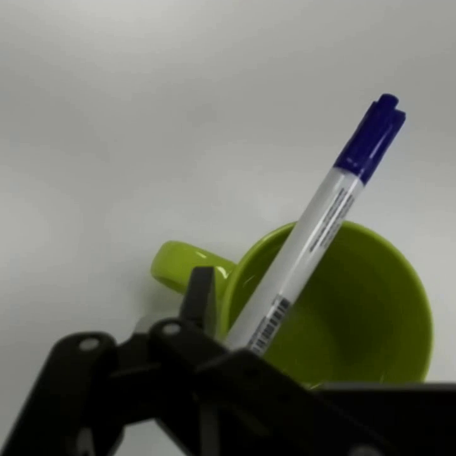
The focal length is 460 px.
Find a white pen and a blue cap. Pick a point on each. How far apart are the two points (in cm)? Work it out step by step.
White pen: at (293, 260), depth ≈ 16.7 cm
Blue cap: at (370, 139), depth ≈ 17.7 cm
Offset in the image plane ≈ 5.5 cm
Depth offset = 17.7 − 16.7 = 1.0 cm
Total distance = √(offset in the image plane² + depth offset²) = √(5.5² + 1.0²) = 5.6 cm
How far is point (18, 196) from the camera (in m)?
0.276
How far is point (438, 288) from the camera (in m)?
0.291
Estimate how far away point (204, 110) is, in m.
0.300
